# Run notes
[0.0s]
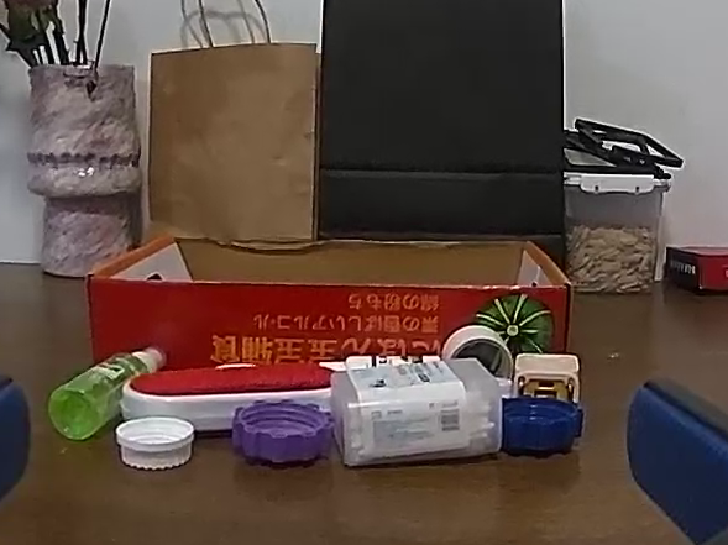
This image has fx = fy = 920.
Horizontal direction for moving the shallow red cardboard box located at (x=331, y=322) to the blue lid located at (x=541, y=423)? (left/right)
right
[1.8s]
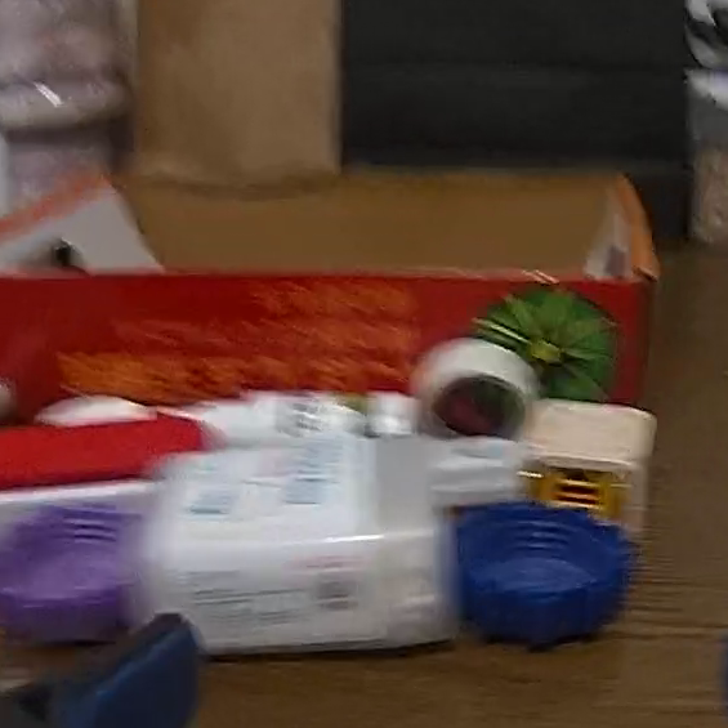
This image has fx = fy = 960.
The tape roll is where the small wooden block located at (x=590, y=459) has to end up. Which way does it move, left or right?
left
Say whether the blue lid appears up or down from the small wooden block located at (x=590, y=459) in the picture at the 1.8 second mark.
down
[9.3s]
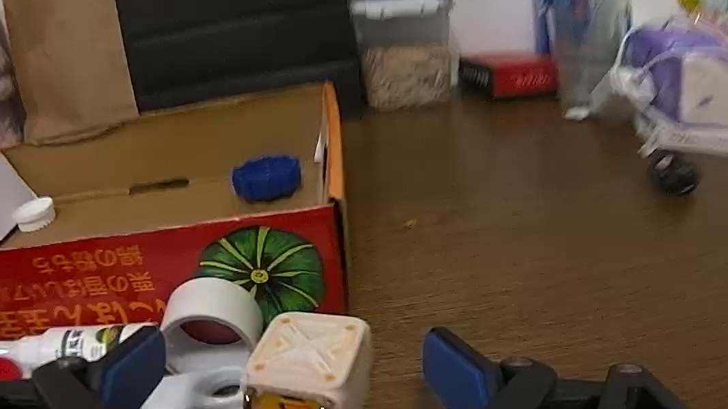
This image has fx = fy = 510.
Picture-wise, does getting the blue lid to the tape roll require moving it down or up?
down
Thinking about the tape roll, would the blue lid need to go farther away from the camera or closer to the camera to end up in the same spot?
closer
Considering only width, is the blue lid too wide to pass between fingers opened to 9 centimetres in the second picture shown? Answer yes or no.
No.
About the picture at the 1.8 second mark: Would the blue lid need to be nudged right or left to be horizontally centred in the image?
left
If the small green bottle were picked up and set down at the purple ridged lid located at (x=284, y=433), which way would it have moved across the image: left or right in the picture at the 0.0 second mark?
right
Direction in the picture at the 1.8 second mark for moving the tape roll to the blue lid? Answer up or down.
down
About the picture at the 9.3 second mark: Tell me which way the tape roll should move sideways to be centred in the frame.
right
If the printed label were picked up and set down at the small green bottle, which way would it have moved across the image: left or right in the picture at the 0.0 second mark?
left
